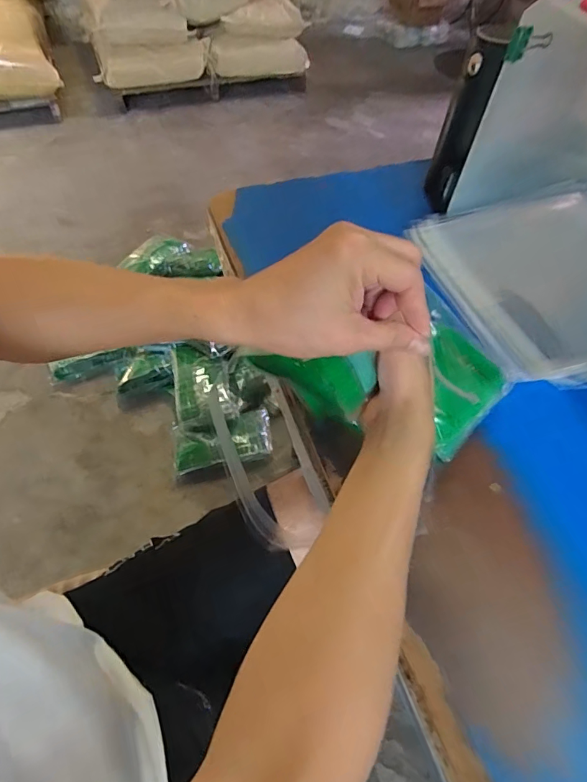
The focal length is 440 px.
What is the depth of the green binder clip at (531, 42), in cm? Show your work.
Edge pixels: (504, 58), (553, 35)
True size ≈ 6.3 cm
Size in pixels = √((553 − 504)² + (58 − 35)²) = 54 px
Distance = focal length × true size ÷ size in pixels = 440 × 6.3 ÷ 54 = 51.3 cm
